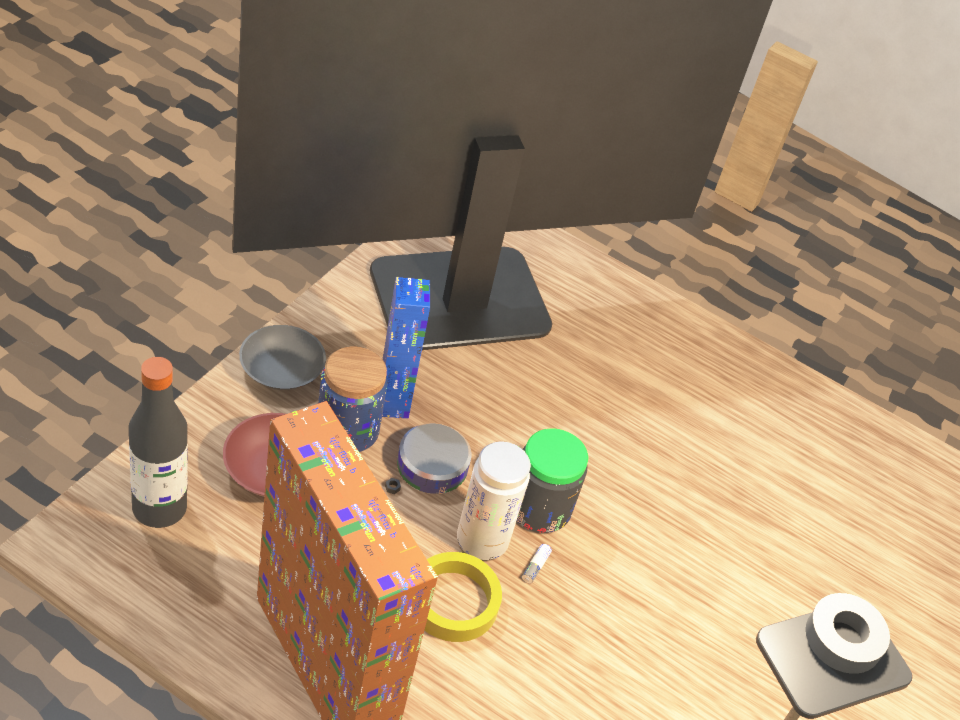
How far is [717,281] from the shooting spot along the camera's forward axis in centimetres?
321.2

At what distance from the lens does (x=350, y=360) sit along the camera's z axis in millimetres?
1532

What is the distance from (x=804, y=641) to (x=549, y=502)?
0.422 meters

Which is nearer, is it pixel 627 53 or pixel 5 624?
pixel 627 53

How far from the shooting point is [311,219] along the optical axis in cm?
160.4

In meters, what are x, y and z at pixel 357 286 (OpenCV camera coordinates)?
(-0.162, -0.097, 1.777)

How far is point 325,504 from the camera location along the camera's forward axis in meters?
1.161

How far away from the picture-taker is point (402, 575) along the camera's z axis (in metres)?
1.125

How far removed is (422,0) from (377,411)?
46.2cm

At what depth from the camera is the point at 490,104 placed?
1.548 m

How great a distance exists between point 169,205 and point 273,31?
1760 millimetres

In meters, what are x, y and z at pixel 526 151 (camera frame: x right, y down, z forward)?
(0.056, -0.252, 1.620)

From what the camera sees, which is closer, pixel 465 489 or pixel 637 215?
pixel 465 489

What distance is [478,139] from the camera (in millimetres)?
1577

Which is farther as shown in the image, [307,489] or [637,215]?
[637,215]

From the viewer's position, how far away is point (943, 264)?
11.143 ft

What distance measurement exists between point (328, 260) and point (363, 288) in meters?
1.287
